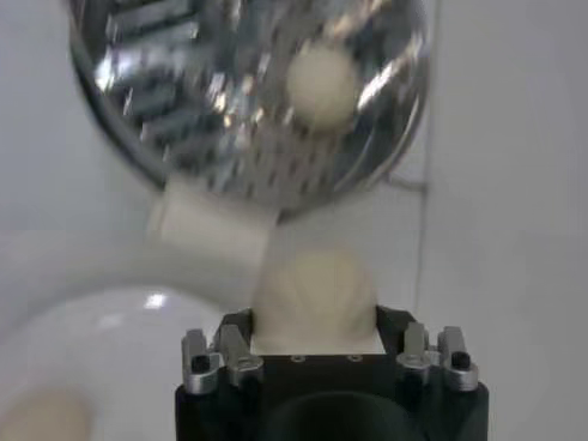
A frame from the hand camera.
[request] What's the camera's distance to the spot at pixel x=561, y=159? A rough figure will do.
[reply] Looks like 46 cm.
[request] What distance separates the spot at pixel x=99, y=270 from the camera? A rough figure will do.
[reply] It's 43 cm away.
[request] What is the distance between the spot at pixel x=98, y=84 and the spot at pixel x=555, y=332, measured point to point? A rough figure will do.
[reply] My estimate is 51 cm.
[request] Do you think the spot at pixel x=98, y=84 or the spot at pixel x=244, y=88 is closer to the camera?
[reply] The closer one is the spot at pixel x=98, y=84.
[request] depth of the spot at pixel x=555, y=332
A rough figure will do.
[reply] Somewhere near 42 cm.
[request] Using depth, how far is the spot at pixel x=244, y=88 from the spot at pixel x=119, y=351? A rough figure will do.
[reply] I'd say 30 cm.
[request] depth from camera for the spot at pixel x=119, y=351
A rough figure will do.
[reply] 42 cm or so.
